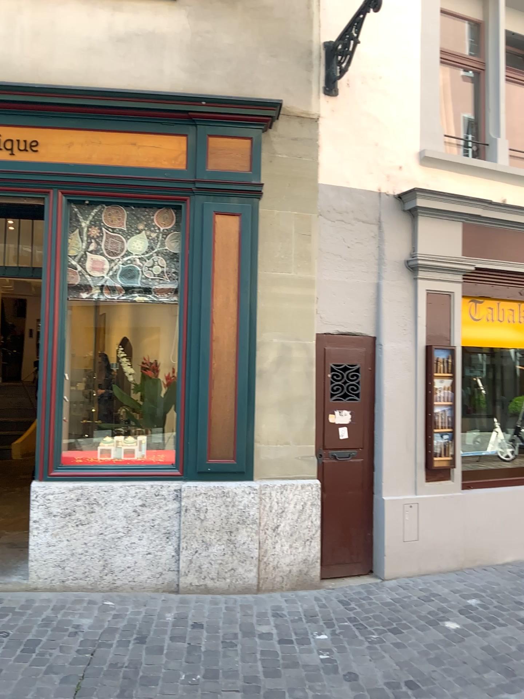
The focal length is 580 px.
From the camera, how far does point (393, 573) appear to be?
457 centimetres

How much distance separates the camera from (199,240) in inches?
170

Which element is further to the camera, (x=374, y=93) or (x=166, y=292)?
(x=374, y=93)

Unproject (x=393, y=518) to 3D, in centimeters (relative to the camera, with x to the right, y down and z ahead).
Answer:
(103, 135, 461)

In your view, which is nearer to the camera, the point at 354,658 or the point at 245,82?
the point at 354,658

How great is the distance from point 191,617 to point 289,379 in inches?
69.3

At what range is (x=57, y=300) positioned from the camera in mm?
4250

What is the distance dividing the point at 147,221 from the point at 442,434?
2.94 m

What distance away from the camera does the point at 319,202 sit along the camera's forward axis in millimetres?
4609

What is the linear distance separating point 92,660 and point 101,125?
349cm

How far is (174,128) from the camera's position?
430 centimetres

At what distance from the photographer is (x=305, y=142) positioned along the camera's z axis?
15.0 feet

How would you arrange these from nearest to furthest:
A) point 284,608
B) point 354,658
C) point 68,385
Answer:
1. point 354,658
2. point 284,608
3. point 68,385

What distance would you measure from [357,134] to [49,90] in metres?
2.37

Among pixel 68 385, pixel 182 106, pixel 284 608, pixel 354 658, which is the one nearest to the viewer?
pixel 354 658

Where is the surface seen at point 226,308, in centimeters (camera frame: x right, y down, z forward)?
(-27, -29, 430)

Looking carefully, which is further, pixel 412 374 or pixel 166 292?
pixel 412 374

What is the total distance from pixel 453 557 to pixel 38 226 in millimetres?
4189

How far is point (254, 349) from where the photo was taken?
4359 millimetres

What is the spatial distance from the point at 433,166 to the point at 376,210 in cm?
65

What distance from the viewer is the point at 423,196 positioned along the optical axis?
4.81 m

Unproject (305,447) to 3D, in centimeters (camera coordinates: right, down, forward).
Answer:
(32, 76, 441)

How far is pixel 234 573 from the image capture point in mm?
4180
